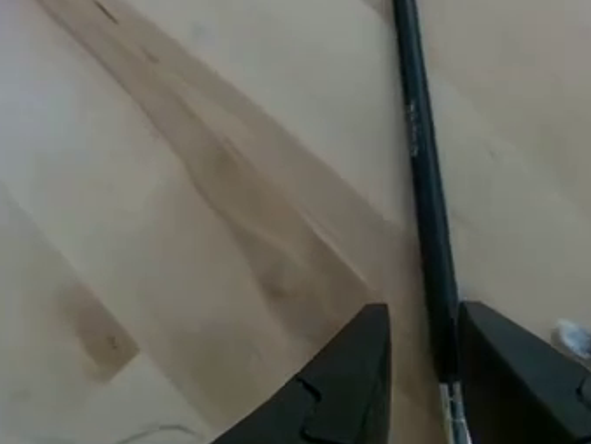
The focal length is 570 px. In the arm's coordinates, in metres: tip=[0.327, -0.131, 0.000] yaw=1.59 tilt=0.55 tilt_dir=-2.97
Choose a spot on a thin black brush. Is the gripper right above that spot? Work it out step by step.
Thin black brush: pixel (418, 135)
Going straight down, the gripper lands at: (436, 340)
Error right in the image ≈ -0.004 m
Error up in the image ≈ 0.044 m
Image right, in the arm's axes = (cos(yaw), sin(yaw)) = (cos(1.59), sin(1.59)) = (-0.019, 1.000)
Image up, in the arm's axes = (-sin(yaw), cos(yaw)) = (-1.000, -0.019)
Move = error right × image right + error up × image up = -0.004 × (-0.019, 1.000) + 0.044 × (-1.000, -0.019) = (-0.044, -0.005) m
Goal = tip + move = (0.327, -0.131) + (-0.044, -0.005) = (0.283, -0.136) m
Length of the move = √((-0.044)² + (-0.005)²) = 0.044 m
Lined up (within 0.02 m)? 0.044 ≥ 0.02, so no
